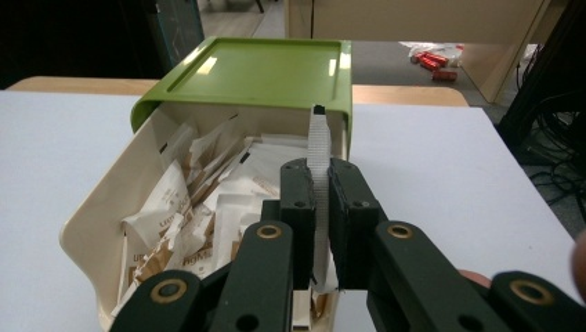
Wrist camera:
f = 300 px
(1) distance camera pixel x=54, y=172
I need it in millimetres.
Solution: 347 mm
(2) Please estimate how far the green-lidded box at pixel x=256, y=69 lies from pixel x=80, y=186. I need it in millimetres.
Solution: 246 mm
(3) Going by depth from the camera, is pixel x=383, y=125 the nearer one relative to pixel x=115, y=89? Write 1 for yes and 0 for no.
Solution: 1
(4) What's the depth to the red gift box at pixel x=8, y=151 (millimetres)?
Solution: not in this picture
